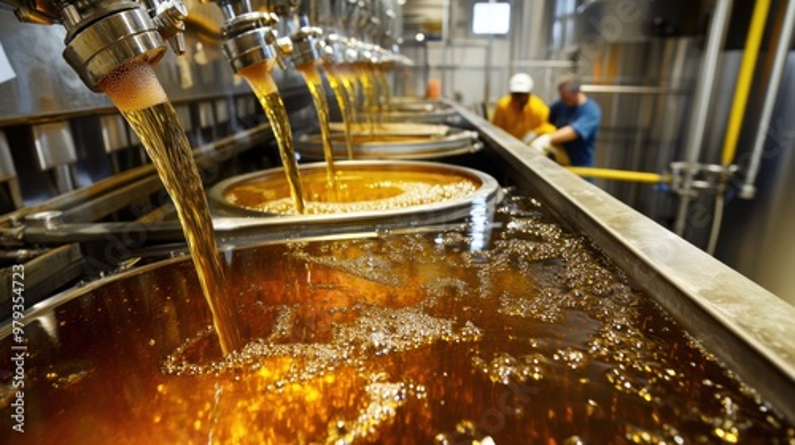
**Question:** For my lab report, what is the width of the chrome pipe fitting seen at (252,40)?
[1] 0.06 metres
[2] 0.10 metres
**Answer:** [2]

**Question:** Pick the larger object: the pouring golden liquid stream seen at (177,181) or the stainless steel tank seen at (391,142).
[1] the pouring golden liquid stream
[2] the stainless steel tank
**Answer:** [2]

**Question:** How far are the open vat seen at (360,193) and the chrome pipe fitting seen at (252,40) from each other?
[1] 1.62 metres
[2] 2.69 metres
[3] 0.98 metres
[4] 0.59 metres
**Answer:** [4]

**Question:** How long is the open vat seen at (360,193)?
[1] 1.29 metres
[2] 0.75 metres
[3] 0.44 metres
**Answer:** [2]

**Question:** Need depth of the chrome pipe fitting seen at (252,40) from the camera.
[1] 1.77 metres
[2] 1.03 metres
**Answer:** [2]

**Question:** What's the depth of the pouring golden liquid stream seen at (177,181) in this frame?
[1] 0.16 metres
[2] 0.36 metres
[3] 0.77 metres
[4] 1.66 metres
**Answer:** [3]

